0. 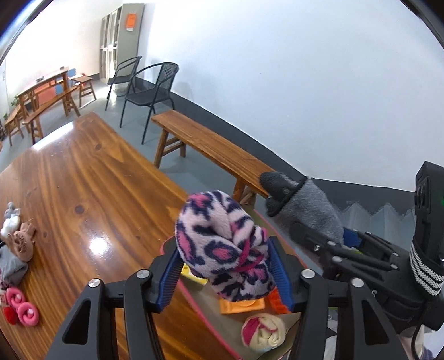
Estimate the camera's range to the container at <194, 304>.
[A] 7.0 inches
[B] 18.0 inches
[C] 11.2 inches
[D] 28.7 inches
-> [A]
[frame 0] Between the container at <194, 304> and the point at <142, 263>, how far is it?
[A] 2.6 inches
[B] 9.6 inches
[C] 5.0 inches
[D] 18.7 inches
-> [C]
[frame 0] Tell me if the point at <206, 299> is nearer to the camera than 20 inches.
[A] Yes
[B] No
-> [A]
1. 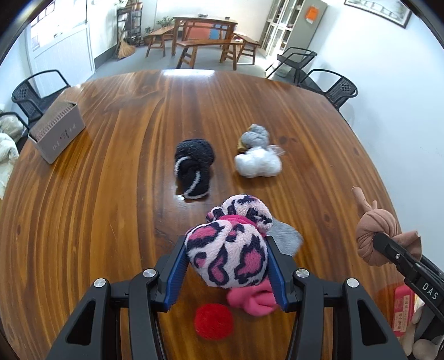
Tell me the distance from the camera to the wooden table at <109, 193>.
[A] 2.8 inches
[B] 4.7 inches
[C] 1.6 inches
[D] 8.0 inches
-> [D]
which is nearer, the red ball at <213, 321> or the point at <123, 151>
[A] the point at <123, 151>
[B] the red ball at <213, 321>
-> [B]
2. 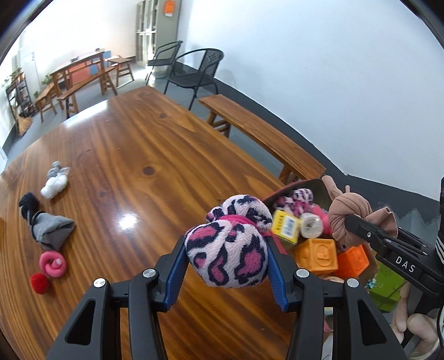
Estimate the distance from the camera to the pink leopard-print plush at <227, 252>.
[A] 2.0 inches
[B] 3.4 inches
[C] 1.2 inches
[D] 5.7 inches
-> [B]
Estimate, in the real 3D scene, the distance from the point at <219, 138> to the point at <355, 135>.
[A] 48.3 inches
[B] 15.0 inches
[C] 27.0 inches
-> [A]
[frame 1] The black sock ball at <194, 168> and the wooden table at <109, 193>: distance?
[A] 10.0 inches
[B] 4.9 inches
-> [B]
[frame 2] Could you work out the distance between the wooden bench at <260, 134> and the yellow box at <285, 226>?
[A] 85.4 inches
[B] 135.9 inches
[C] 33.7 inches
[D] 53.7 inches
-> [C]
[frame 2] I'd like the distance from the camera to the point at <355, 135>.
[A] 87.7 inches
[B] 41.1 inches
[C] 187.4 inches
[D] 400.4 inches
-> [B]
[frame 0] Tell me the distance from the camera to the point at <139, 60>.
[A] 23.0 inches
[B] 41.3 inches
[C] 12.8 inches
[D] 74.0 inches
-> [D]
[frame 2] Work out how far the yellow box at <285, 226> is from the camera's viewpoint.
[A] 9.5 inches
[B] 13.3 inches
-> [A]
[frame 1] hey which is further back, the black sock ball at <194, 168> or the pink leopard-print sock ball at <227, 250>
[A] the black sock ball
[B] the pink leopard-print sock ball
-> [A]
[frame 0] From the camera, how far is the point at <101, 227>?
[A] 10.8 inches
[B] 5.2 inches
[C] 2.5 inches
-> [A]
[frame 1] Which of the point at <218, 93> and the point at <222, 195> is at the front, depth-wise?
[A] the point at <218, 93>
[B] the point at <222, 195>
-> [B]
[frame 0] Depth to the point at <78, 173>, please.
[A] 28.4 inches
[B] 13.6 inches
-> [B]
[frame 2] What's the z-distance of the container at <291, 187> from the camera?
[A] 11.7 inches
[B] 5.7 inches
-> [A]
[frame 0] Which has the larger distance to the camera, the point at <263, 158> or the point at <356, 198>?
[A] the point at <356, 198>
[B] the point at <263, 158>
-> [B]
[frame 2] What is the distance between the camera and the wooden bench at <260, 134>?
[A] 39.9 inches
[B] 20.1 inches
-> [A]
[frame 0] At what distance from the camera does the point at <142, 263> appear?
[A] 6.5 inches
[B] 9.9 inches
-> [B]
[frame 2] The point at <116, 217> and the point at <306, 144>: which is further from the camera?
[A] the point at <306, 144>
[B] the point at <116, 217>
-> [A]
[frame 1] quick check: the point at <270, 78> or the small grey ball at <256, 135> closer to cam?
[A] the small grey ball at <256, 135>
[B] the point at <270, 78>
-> [A]
